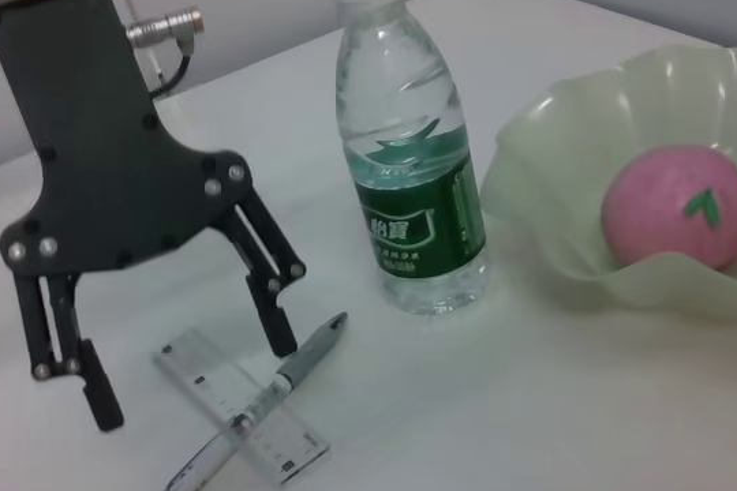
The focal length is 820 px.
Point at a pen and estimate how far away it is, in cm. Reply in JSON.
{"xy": [209, 460], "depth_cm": 38.5}
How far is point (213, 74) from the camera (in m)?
0.87
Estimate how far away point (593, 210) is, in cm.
46.3
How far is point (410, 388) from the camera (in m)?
0.40
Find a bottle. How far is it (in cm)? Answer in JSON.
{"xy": [397, 101], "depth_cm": 37.1}
